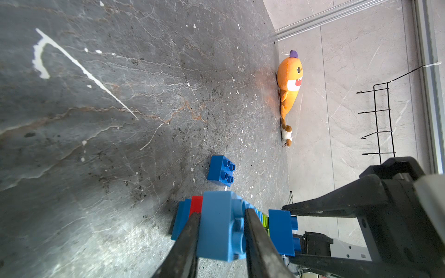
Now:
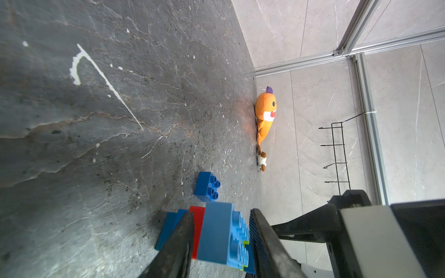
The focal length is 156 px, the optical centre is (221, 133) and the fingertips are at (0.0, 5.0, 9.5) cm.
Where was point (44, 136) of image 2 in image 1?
[16, 141]
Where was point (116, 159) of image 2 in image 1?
[109, 155]
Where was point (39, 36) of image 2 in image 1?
out of view
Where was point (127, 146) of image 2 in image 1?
[120, 139]
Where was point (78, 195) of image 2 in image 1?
[70, 196]
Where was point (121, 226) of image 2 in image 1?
[126, 220]
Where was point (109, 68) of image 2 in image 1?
[83, 54]
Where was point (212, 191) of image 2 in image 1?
[225, 175]
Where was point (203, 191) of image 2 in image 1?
[215, 176]
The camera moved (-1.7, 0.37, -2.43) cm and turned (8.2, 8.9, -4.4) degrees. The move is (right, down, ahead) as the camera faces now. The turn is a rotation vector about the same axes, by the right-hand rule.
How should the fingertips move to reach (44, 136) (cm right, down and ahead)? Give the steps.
Same point in image 1: (16, 141)
Lens distortion: small
With the camera's turn undone = (16, 141) rotated by (-8.2, -8.9, 4.4) degrees = (-72, 147)
Parallax in x = -72 - 44 = -116 px
Pixels from centre = -72 - 221 = -293 px
Depth = (focal length * move right - pixels from centre * move ahead) / parallax = (156 * (-1.7) - (-293) * (-2.43)) / (-116) = (-265.2 - 711.99) / (-116) = -977.19 / (-116) = 8.4 cm
Right of the camera = (x - centre x) * depth / focal length = (44 - 221) * 8.4 / 156 = -9.5 cm
Down from the camera = (y - centre y) * depth / focal length = (136 - 133) * 8.4 / 156 = 0.2 cm
From the fingertips = (right, down, depth) - fingertips = (-9.5, 0.2, 8.4) - (0.0, 5.0, 9.5) = (-9.5, -4.8, -1.1) cm
Would the fingertips close on that exact spot? no
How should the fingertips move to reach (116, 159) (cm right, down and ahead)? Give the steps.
Same point in image 1: (109, 155)
Lens distortion: small
With the camera's turn undone = (109, 155) rotated by (-8.2, -8.9, 4.4) degrees = (60, 172)
Parallax in x = 60 - 116 = -56 px
Pixels from centre = 60 - 221 = -161 px
Depth = (focal length * move right - pixels from centre * move ahead) / parallax = (156 * (-1.7) - (-161) * (-2.43)) / (-56) = (-265.2 - 391.23) / (-56) = -656.43 / (-56) = 11.7 cm
Right of the camera = (x - centre x) * depth / focal length = (116 - 221) * 11.7 / 156 = -7.9 cm
Down from the camera = (y - centre y) * depth / focal length = (159 - 133) * 11.7 / 156 = 1.9 cm
From the fingertips = (right, down, depth) - fingertips = (-7.9, 1.9, 11.7) - (0.0, 5.0, 9.5) = (-7.9, -3.1, 2.2) cm
Would the fingertips close on that exact spot? no
